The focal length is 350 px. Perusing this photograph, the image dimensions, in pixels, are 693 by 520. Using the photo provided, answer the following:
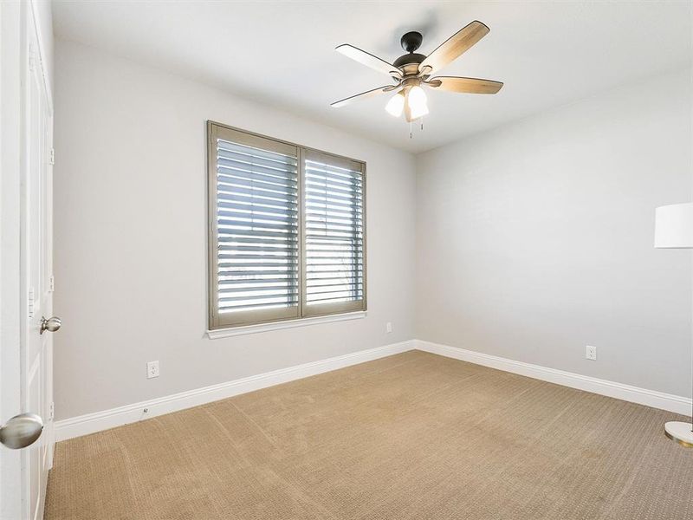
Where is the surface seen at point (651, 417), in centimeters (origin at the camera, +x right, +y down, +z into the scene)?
(235, 121, 270)

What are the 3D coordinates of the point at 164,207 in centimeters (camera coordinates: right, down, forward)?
(-144, -41, 276)

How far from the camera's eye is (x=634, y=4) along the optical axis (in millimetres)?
2080

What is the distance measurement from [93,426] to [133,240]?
4.36 ft

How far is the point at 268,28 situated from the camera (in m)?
2.29

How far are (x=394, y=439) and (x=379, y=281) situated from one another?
228 centimetres

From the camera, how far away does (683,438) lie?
1.78 meters

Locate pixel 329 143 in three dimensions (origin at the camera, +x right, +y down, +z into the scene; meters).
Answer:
(-0.19, -1.30, 3.91)

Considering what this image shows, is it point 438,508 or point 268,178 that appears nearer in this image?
point 438,508

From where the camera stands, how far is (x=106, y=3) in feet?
6.77

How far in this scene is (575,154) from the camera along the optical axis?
3.34 meters

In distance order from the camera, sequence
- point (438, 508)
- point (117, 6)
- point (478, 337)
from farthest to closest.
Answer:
point (478, 337), point (117, 6), point (438, 508)

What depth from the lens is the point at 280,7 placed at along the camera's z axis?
2.11 meters

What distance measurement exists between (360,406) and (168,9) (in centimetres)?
308

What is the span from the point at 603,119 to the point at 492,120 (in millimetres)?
973

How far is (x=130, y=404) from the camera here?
8.53 ft

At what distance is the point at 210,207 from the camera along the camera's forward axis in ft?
9.75

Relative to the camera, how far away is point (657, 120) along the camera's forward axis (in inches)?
113

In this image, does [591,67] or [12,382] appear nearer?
[12,382]

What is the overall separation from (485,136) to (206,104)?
2996 millimetres

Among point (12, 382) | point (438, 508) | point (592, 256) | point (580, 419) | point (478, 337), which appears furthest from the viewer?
point (478, 337)

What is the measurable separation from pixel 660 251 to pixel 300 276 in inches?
123

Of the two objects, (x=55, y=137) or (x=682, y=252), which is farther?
(x=682, y=252)
